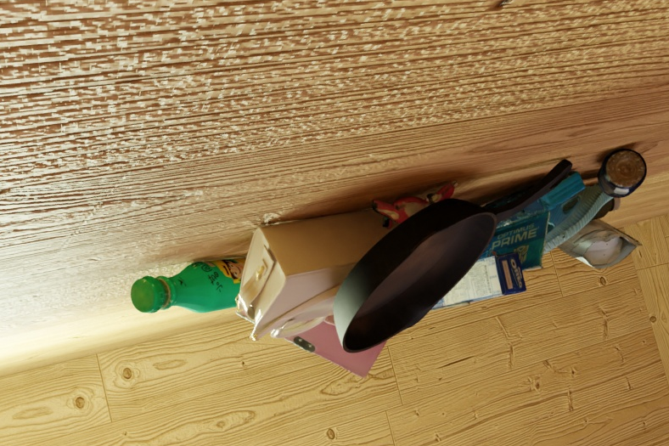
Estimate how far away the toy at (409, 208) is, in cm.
89.3
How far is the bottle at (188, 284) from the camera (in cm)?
102.2
